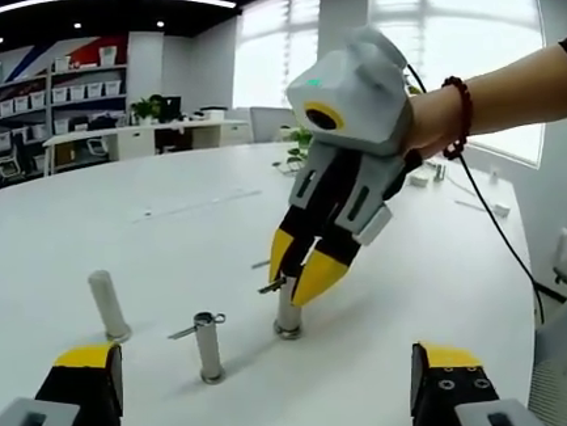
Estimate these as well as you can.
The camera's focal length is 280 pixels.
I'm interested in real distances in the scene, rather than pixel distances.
**Question:** From the point at [328, 21], how far is the point at [495, 277]? Tell me briefly.
**Answer:** Around 331.5 cm.

**Question:** From the point at [75, 81], how far is the point at [457, 53]? Tell me briefly.
**Answer:** Around 556.7 cm.

**Question:** From the point at [117, 286], how far is the point at [457, 88]? Tell me briefly.
**Answer:** Around 38.9 cm.

